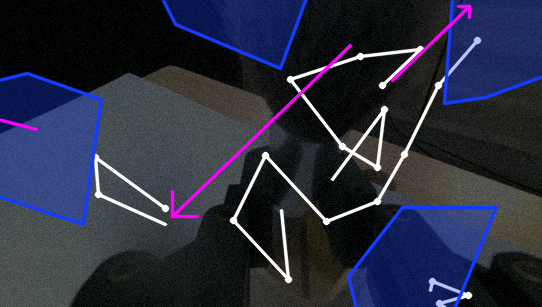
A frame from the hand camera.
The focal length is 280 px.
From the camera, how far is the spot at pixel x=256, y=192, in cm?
approximately 8 centimetres
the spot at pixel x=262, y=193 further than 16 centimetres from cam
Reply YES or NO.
NO
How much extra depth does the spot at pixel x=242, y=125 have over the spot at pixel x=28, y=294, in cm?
approximately 17 centimetres
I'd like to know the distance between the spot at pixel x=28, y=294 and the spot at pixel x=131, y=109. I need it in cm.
approximately 31 centimetres
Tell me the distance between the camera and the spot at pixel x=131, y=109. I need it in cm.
approximately 49 centimetres
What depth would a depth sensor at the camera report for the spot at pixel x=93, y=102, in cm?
approximately 51 centimetres
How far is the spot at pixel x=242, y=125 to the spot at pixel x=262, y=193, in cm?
approximately 36 centimetres
